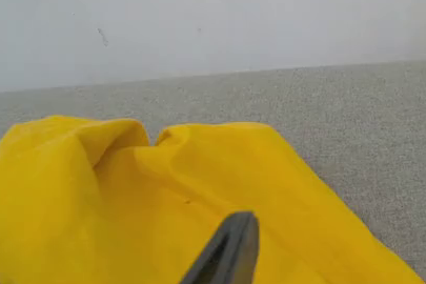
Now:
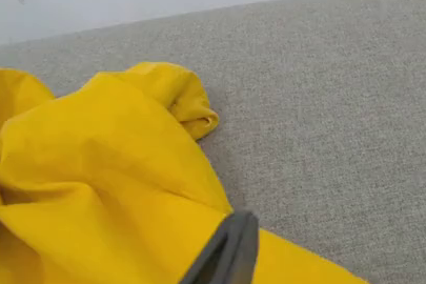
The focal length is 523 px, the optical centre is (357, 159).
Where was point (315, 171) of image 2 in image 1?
[391, 246]
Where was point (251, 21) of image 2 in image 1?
[325, 86]
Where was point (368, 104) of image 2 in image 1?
out of view
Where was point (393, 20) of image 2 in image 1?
out of view
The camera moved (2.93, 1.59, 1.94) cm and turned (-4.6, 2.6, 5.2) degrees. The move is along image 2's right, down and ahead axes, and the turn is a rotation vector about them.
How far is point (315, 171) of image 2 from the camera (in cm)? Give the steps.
In image 1: (391, 246)
Lens distortion: small
Without the rotation = (391, 246) rotated by (4.6, -2.6, -5.2) degrees = (373, 201)
Shift in x = 373 − 315 = 58 px
Pixels from centre = 373 − 357 = 16 px
Depth = (focal length × move right − pixels from centre × move ahead) / shift = (523 × 2.93 − 16 × 1.94) / 58 = (1532.39 − 31.04) / 58 = 1501.35 / 58 = 25.9 cm
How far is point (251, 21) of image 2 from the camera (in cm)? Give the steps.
In image 1: (325, 86)
Lens distortion: small
Without the rotation = (325, 86) rotated by (4.6, -2.6, -5.2) degrees = (292, 47)
Shift in x = 292 − 251 = 41 px
Pixels from centre = 292 − 357 = -65 px
Depth = (focal length × move right − pixels from centre × move ahead) / shift = (523 × 2.93 − (-65) × 1.94) / 41 = (1532.39 − (-126.1)) / 41 = 1658.49 / 41 = 40.5 cm
